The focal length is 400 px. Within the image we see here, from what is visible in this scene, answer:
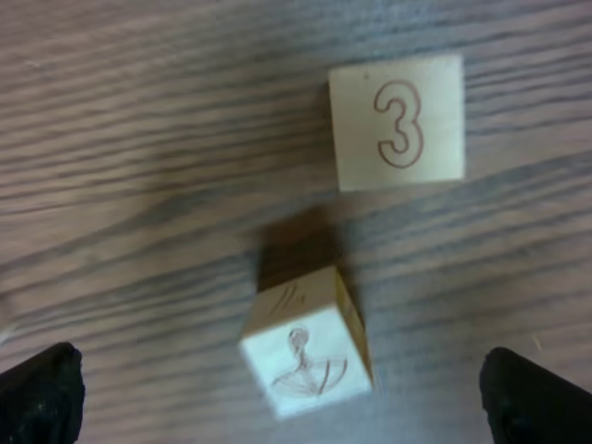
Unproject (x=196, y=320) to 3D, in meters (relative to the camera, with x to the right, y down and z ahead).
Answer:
(-0.036, 0.036, 0.146)

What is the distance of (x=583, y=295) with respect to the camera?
0.431 ft

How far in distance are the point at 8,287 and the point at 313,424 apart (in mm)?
128

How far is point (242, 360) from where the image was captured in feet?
0.490

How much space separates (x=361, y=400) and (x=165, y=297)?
3.23 inches

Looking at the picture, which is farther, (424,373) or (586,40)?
(424,373)

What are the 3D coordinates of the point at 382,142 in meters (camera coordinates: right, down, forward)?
(0.020, -0.019, 0.094)

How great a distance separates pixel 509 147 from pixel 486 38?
0.032 metres

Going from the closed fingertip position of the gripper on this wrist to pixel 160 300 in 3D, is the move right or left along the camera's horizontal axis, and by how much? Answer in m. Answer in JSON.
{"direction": "left", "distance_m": 0.048}

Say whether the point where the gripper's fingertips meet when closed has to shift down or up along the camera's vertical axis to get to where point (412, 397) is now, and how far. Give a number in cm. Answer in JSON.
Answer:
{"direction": "down", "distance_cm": 3.0}

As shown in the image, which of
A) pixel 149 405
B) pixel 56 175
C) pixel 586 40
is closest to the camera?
pixel 586 40

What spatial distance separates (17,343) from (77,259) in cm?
4.8

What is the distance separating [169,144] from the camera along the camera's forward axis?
0.129m

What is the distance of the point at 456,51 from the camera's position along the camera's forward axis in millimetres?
115

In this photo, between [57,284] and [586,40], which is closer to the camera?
[586,40]

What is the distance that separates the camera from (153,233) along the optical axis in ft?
0.453

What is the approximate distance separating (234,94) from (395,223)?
65mm

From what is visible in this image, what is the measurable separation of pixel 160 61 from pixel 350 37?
58mm

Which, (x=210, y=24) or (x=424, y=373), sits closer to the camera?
(x=210, y=24)

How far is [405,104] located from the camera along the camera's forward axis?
9.2cm

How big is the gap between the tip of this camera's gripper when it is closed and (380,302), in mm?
53

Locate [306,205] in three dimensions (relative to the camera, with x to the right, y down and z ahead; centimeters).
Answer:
(0.3, -0.5, 13.1)

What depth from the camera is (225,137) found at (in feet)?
0.417

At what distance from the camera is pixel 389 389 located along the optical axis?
0.483 ft

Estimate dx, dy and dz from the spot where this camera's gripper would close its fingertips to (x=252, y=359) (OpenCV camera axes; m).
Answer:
(-0.011, 0.004, 0.018)

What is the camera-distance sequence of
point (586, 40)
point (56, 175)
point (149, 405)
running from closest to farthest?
point (586, 40)
point (56, 175)
point (149, 405)

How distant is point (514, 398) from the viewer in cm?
8.2
